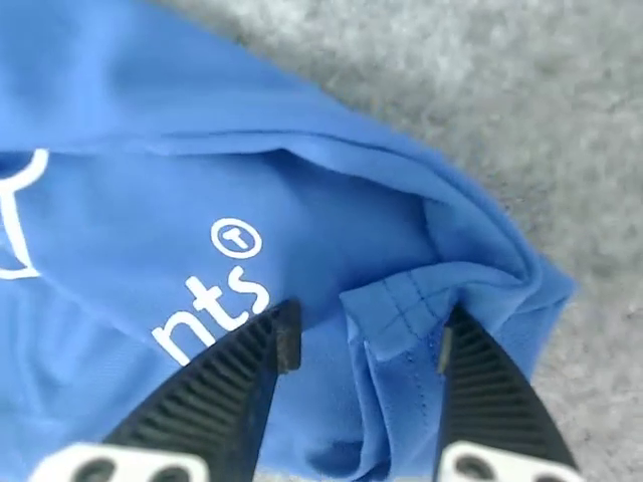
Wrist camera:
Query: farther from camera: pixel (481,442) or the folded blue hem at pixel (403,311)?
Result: folded blue hem at pixel (403,311)
